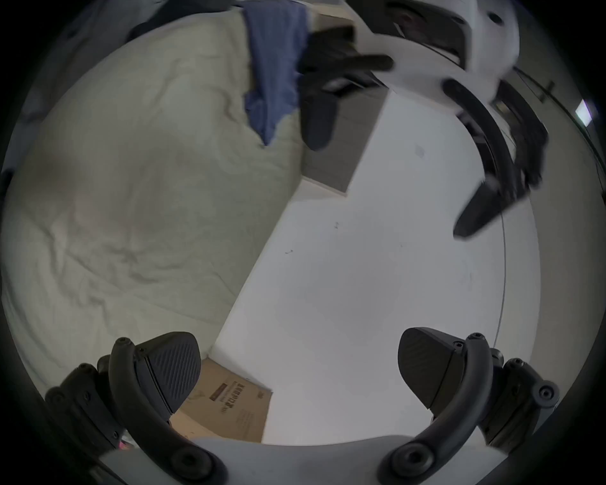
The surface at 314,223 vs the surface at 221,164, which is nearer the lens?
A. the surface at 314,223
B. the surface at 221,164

B

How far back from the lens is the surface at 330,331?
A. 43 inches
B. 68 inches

A

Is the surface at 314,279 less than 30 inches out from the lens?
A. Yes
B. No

B

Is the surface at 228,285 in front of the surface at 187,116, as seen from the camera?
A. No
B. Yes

A

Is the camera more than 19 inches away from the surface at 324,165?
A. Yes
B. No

A

